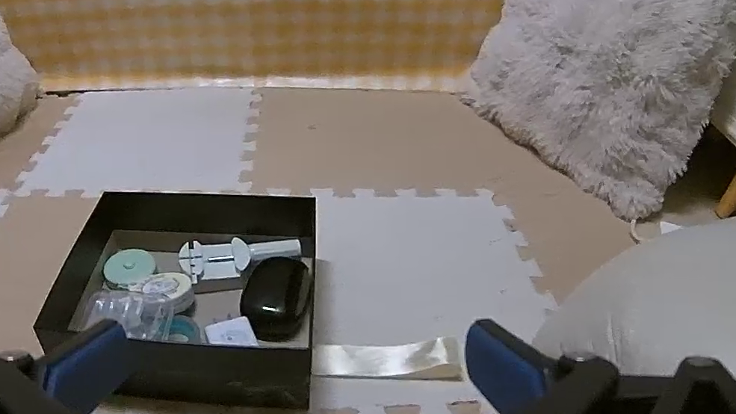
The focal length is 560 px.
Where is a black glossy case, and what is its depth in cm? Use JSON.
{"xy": [276, 299], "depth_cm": 43.4}
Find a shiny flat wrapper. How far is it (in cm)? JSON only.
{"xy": [391, 359], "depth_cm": 41.5}
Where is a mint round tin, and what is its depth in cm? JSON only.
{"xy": [129, 267], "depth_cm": 48.3}
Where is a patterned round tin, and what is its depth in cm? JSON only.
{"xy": [164, 288], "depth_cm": 44.5}
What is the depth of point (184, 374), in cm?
36.1
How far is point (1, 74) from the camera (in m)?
0.689
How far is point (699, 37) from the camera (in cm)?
49.1
